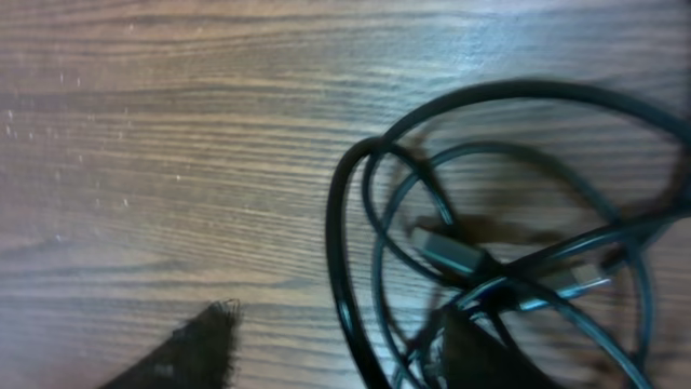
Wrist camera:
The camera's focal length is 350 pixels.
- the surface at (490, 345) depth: 7 centimeters
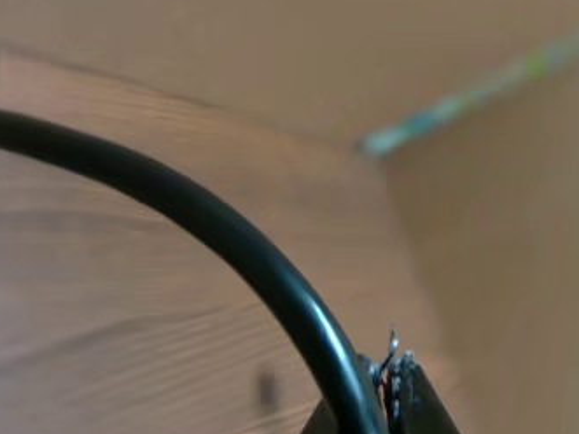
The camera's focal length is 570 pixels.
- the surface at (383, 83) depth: 79 centimeters
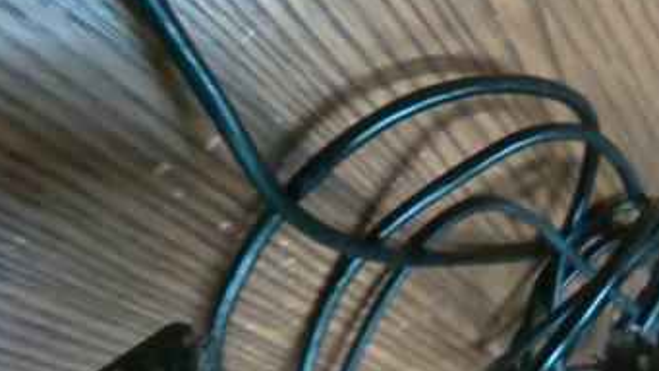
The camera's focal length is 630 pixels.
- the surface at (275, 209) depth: 14 centimeters
